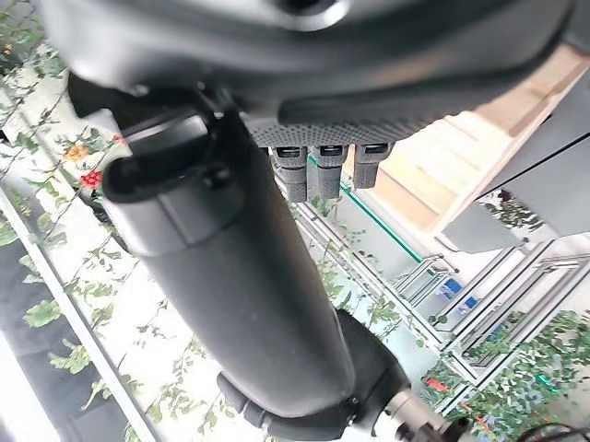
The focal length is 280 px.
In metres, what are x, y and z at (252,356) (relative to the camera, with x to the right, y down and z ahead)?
(-0.013, 0.040, 0.085)

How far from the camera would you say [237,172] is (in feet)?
0.204

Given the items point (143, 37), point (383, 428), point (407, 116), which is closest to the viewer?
point (143, 37)

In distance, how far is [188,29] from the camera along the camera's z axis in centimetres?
4.3

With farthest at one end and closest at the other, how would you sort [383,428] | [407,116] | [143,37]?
[383,428]
[407,116]
[143,37]

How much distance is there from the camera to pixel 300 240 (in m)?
0.086

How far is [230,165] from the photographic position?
6.1cm

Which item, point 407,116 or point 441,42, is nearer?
point 441,42

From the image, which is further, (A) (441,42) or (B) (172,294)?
(B) (172,294)

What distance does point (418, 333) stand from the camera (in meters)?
1.133

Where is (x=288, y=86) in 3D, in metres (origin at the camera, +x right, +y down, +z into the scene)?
(-0.001, -0.027, 0.054)

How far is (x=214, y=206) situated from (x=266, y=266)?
0.022 m

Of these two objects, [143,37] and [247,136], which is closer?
[143,37]

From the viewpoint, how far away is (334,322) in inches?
4.16

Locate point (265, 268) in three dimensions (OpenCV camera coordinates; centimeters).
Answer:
(-0.8, 1.1, 7.2)

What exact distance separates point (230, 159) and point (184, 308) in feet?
0.137

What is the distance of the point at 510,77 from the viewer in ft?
0.174

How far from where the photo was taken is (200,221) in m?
0.060

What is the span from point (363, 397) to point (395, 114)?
0.293 metres

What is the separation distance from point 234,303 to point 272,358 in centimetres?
2.7

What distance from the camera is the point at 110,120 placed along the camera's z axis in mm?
52

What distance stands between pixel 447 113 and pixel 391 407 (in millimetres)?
285
